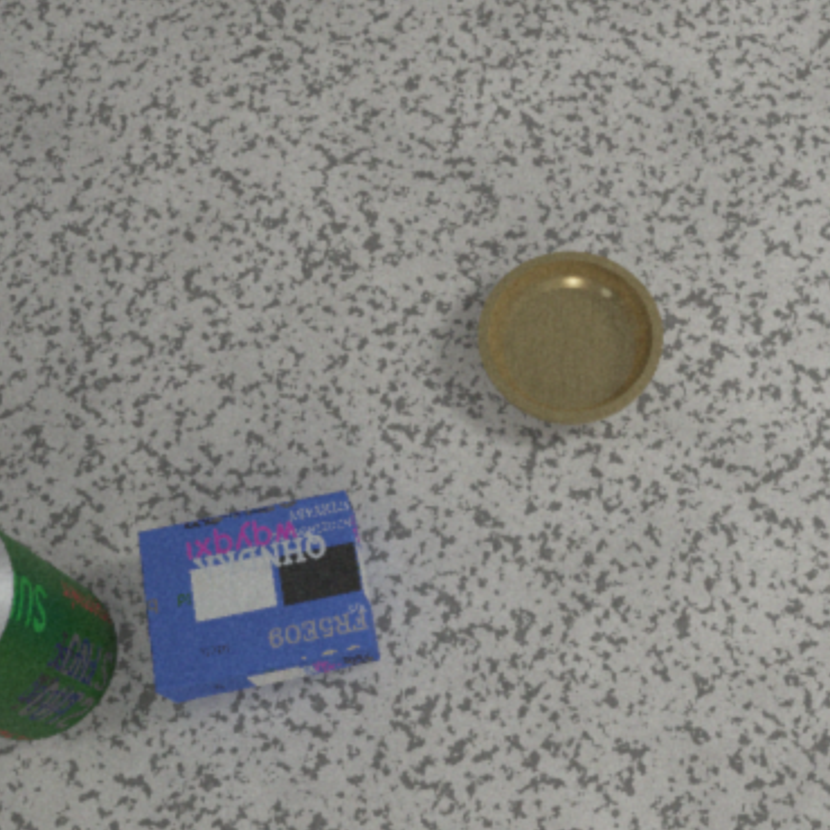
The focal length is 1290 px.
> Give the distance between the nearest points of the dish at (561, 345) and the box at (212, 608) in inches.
3.1
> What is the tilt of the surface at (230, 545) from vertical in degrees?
90
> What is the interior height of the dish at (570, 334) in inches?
0.6
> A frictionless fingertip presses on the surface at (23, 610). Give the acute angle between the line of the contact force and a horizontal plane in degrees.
0
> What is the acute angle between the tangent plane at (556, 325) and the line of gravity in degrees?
90
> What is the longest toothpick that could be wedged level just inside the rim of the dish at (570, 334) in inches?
2.8
